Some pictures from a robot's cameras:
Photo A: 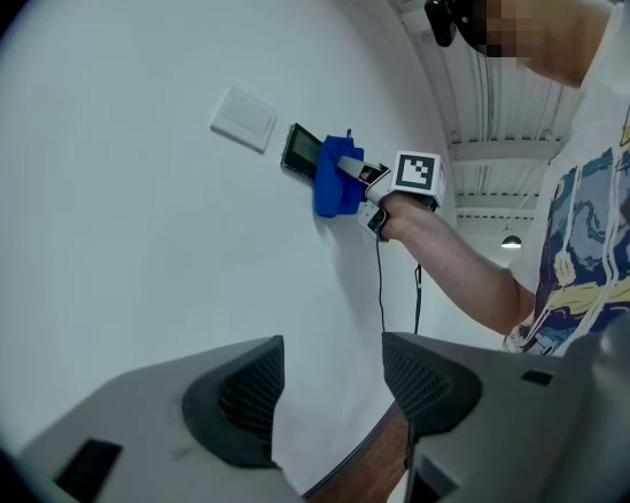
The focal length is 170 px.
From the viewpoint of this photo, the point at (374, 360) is 52.9 centimeters away.
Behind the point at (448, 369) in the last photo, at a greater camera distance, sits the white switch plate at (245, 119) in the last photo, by 17.2 centimeters.
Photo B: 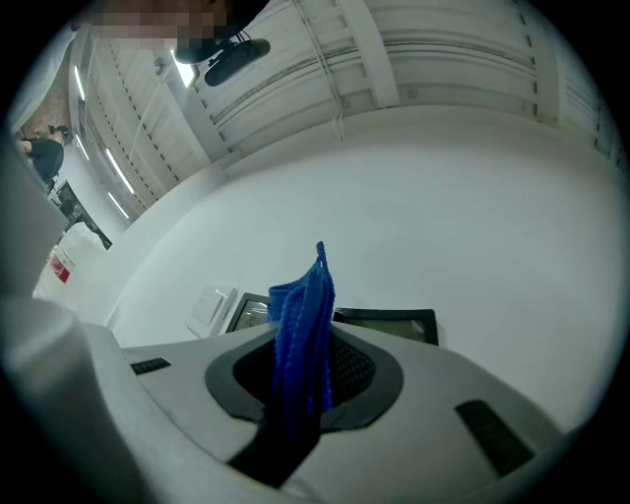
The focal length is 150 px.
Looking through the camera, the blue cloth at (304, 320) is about 8.1 centimeters away.
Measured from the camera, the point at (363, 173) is 31.6 centimeters away.
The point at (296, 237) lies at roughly 23.5 centimeters from the camera.
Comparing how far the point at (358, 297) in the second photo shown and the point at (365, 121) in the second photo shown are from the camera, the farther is the point at (365, 121) in the second photo shown.
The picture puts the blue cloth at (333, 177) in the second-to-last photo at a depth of 30.8 centimeters.
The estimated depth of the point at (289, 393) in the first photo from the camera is 30.1 centimeters.
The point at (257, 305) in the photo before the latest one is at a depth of 26.1 centimeters.
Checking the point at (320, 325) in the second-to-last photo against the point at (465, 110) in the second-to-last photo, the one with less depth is the point at (320, 325) in the second-to-last photo.
